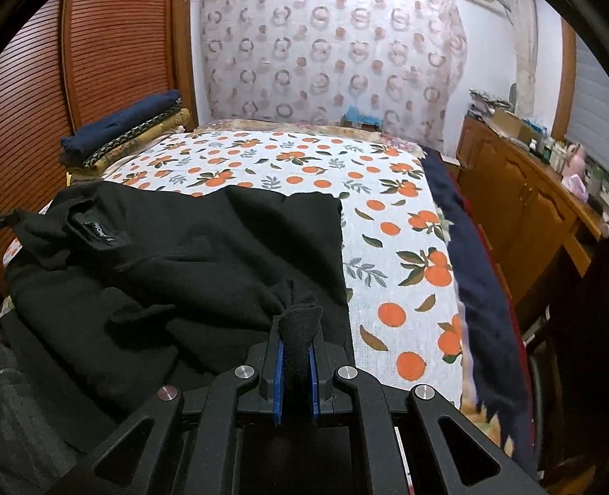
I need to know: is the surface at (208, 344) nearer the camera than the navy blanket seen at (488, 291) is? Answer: Yes
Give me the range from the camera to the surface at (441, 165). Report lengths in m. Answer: ~1.047 metres
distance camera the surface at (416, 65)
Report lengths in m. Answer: ~1.446 metres
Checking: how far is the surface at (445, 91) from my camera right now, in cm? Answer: ~149.1 centimetres
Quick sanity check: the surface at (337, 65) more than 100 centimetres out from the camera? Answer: Yes
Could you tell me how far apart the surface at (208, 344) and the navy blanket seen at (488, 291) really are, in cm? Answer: ~56.4 centimetres
